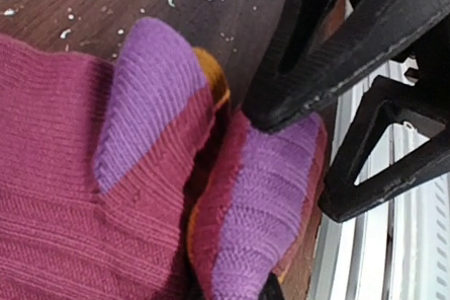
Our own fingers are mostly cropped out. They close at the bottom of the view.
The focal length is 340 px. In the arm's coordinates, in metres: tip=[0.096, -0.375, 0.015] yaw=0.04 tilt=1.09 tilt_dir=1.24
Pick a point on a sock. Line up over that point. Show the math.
Sock: at (250, 215)
Spot straight below the gripper: (234, 288)
Offset right in the picture ~ -0.007 m, after correcting for the viewing angle (in raw pixels, the point is right of the landing spot)
Offset up in the picture ~ 0.018 m
Picture right, in the arm's axes = (cos(yaw), sin(yaw)) = (cos(0.04), sin(0.04)) = (0.999, 0.040)
Picture up, in the arm's axes = (-sin(yaw), cos(yaw)) = (-0.040, 0.999)
Move = offset right * picture right + offset up * picture up = -0.007 * (0.999, 0.040) + 0.018 * (-0.040, 0.999) = (-0.008, 0.018) m
New position = tip + move = (0.096, -0.375) + (-0.008, 0.018) = (0.088, -0.357) m
Distance to move = sqrt((-0.008)**2 + 0.018**2) = 0.01970 m
Lined up already (within 0.02 m)? 0.01970 < 0.02, so yes
